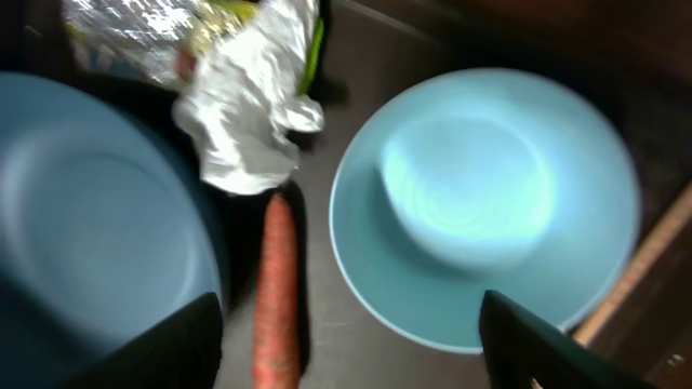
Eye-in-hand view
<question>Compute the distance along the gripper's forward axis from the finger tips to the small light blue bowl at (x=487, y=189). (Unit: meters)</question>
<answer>0.10 meters</answer>
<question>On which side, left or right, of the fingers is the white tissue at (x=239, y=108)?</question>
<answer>left</answer>
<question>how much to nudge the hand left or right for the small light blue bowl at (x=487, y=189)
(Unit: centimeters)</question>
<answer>8 centimeters right</answer>
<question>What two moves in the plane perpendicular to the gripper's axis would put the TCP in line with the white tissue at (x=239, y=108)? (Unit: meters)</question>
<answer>0.05 meters left, 0.04 meters up</answer>
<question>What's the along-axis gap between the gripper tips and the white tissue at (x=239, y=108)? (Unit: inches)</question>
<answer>4 inches</answer>
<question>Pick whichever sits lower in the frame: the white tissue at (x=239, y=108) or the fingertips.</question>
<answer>the fingertips</answer>
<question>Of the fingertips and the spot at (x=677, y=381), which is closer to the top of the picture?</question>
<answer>the fingertips</answer>
